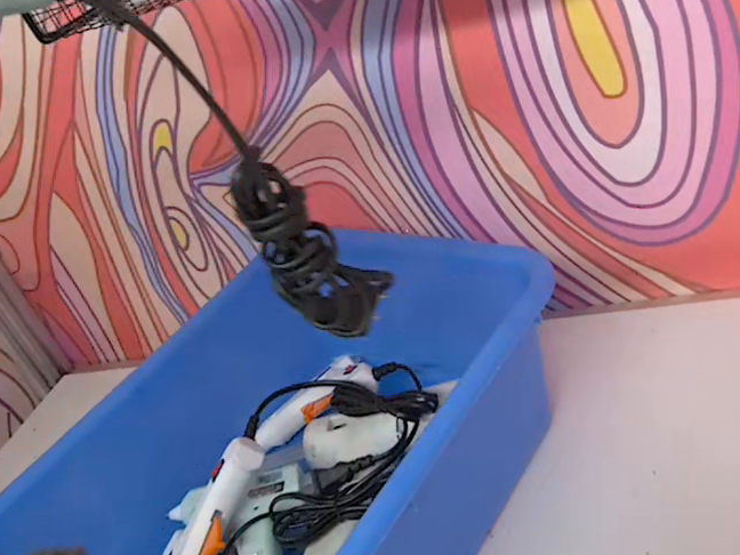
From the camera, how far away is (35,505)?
2.051 ft

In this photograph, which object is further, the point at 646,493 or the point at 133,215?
the point at 133,215

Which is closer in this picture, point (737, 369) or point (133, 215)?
point (737, 369)

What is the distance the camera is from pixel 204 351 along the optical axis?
27.65 inches

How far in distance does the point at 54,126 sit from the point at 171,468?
36.9cm

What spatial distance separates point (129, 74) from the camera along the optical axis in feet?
2.535

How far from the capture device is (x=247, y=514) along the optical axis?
1.993 feet

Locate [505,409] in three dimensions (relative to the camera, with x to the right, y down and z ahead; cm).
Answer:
(9.5, 8.1, 53.3)

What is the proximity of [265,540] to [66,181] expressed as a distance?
472 mm

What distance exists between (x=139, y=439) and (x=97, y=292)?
0.334 metres

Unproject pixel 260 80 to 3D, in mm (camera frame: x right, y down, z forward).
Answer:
(-99, -177, 728)

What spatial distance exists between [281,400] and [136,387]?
0.455 ft

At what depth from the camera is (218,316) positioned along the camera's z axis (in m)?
0.709

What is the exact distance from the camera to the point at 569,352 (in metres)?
0.661

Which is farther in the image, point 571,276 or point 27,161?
point 27,161

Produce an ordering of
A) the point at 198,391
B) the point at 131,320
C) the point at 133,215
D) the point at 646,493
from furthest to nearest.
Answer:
the point at 131,320 → the point at 133,215 → the point at 198,391 → the point at 646,493

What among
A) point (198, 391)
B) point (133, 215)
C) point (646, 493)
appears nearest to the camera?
point (646, 493)

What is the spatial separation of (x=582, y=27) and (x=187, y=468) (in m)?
0.473

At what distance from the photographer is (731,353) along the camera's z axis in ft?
1.900

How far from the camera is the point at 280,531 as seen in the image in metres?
0.592

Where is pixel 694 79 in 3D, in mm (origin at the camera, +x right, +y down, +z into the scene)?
(260, -148, 569)

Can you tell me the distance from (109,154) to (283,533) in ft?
1.429

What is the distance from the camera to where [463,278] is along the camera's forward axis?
61.4 cm
